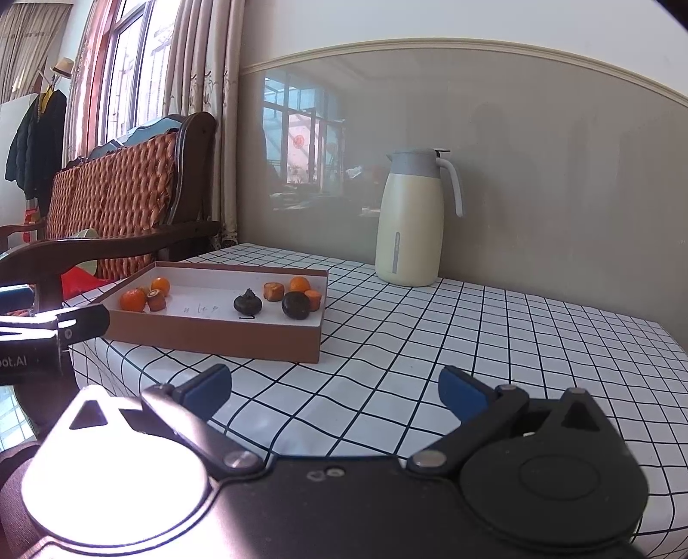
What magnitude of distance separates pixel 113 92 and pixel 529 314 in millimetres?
2524

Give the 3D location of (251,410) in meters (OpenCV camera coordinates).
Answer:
(-0.078, 0.108, 0.274)

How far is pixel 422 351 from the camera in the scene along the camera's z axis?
390 mm

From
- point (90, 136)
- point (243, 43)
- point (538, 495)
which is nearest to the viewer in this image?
point (538, 495)

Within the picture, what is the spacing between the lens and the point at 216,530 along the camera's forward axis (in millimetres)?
37

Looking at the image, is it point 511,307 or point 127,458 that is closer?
point 127,458

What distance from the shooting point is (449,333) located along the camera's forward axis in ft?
1.447

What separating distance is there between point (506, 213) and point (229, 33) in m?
0.951

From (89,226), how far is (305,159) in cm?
98.4

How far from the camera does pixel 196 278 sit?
0.543 meters

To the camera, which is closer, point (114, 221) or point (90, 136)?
point (114, 221)

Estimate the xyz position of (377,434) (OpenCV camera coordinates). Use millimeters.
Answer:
(35, 122, 255)

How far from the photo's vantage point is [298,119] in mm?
772

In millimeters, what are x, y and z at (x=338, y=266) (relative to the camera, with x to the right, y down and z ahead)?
(4, -59, 726)

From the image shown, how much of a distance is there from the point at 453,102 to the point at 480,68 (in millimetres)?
112

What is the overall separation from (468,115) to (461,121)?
23mm

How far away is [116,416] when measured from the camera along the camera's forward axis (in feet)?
0.204

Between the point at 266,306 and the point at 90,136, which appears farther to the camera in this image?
the point at 90,136

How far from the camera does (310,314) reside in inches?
18.69

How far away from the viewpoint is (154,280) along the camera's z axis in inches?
19.20

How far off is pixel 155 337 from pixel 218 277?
0.209 meters

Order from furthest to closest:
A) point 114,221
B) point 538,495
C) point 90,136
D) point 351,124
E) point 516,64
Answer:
1. point 90,136
2. point 114,221
3. point 351,124
4. point 516,64
5. point 538,495

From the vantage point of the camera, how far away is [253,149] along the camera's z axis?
864mm
